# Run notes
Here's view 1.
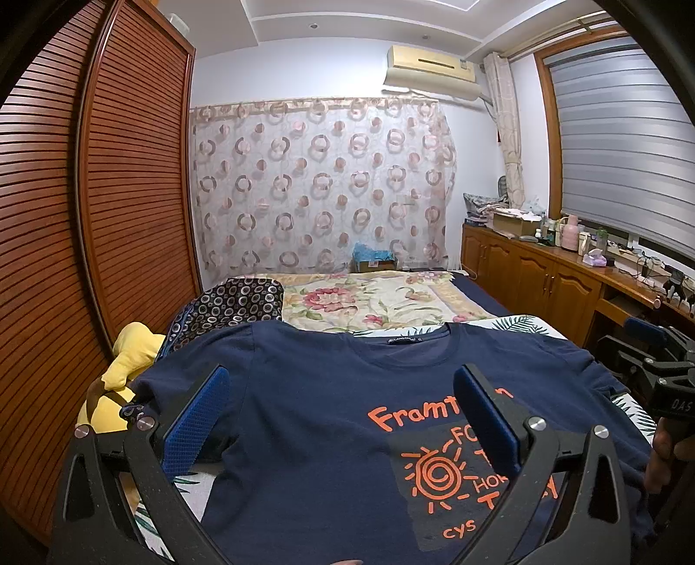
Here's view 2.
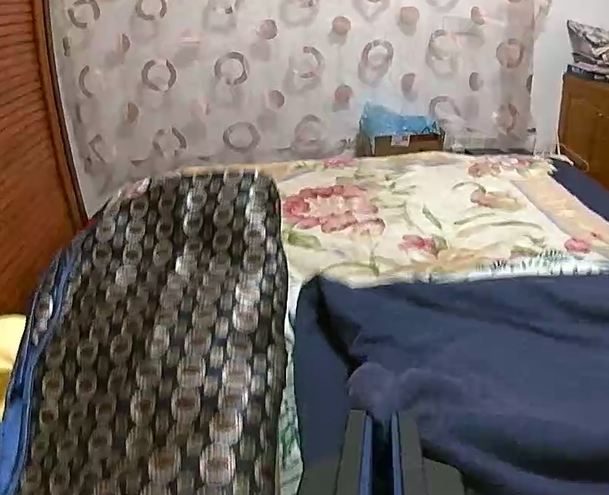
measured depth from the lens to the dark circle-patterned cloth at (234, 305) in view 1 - 417 mm
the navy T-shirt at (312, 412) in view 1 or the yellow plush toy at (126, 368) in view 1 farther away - the yellow plush toy
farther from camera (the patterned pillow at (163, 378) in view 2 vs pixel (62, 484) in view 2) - the patterned pillow at (163, 378) in view 2
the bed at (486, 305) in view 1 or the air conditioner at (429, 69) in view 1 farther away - the air conditioner
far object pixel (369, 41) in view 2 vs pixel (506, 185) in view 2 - pixel (369, 41) in view 2
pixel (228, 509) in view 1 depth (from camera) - 169 mm
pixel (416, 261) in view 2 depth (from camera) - 899 mm
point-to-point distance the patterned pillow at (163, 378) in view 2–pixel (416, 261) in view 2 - 736 mm
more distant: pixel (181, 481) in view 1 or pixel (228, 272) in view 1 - pixel (228, 272) in view 1
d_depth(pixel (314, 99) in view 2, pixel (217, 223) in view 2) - 1686 mm
